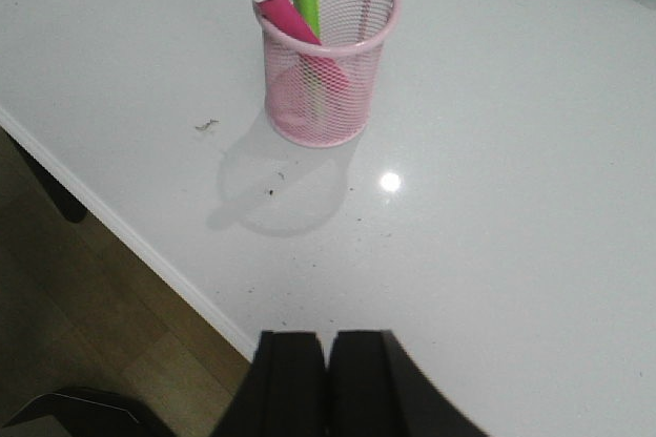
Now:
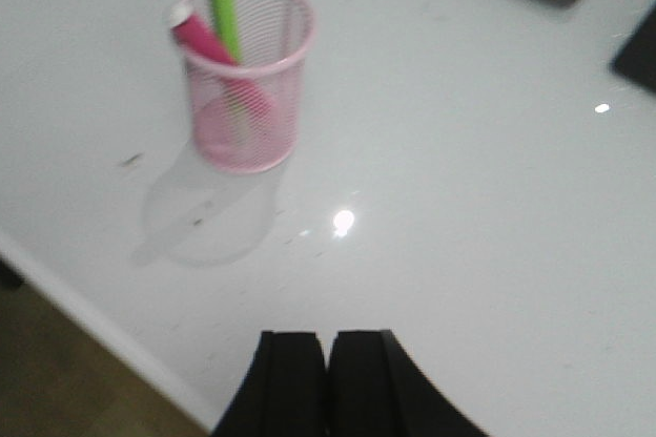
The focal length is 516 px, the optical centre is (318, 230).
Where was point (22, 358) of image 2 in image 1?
[85, 284]
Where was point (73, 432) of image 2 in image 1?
[129, 355]
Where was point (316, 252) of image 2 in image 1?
[381, 231]
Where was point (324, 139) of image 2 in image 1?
[396, 114]
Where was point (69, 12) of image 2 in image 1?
out of view
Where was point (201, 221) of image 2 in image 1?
[274, 191]
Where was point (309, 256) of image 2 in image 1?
[374, 234]
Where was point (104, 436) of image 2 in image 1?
[157, 362]
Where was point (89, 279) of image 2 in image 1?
[169, 240]
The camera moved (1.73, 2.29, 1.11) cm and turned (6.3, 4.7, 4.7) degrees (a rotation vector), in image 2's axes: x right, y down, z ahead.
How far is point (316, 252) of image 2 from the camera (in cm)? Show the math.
Match in image 1: (381, 231)
Lens distortion: small
Corrected for the turn = (381, 231) rotated by (-6.3, -4.7, -4.7) degrees = (341, 284)
Disparity in y = 284 − 252 = 32 px
Pixels from centre = 284 − 230 = 54 px
Depth = (focal length × move down − pixels from centre × move ahead) ÷ disparity = (516 × 2.29 − 54 × 1.11) ÷ 32 = (1181.64 − 59.94) ÷ 32 = 1121.7 ÷ 32 = 35.1 cm
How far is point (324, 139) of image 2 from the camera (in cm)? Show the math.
Match in image 1: (396, 114)
Lens distortion: small
Corrected for the turn = (396, 114) rotated by (-6.3, -4.7, -4.7) degrees = (345, 169)
Disparity in y = 169 − 139 = 30 px
Pixels from centre = 169 − 230 = -61 px
Depth = (focal length × move down − pixels from centre × move ahead) ÷ disparity = (516 × 2.29 − (-61) × 1.11) ÷ 30 = (1181.64 − (-67.71)) ÷ 30 = 1249.35 ÷ 30 = 41.6 cm
